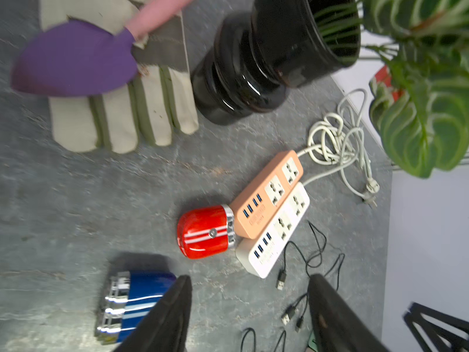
Pointing the fingers straight at the glove at [120, 122] calls for a shift of 5.0 inches to the left and 1.6 inches up.
The approach-axis offset between the TCP and the glove at [120, 122] is 5.5 inches.
